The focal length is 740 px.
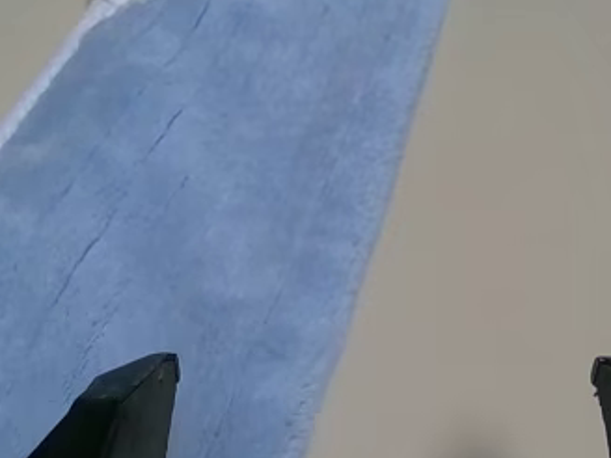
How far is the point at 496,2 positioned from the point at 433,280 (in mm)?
139

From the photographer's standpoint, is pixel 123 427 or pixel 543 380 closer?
pixel 123 427

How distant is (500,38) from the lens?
0.894 feet

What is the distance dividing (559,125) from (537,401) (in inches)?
4.13

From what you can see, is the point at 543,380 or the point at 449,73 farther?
the point at 449,73

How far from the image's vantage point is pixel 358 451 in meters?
0.162

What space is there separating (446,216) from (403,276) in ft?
0.088

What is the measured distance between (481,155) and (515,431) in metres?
0.096

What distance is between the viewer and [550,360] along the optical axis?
18.0 cm

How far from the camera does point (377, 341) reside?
0.183 meters

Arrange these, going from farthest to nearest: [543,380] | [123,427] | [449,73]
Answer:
[449,73]
[543,380]
[123,427]

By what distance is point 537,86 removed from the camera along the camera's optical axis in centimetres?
25.4

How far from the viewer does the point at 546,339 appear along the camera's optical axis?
0.604 feet

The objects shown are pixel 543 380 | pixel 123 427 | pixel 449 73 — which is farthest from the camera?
pixel 449 73

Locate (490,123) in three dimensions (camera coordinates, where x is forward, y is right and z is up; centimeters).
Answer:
(24.2, 6.0, 3.3)

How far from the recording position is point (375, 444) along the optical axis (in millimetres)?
164

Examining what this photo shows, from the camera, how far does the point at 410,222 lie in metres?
0.212

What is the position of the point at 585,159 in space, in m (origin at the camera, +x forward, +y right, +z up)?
(0.230, 0.087, 0.021)

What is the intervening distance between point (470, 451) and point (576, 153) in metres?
0.111

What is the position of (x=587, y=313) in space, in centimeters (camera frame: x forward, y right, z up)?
(19.0, 7.4, -2.2)

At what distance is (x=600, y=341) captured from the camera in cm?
18.3

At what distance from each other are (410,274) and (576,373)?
0.050 metres

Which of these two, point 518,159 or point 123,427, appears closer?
point 123,427
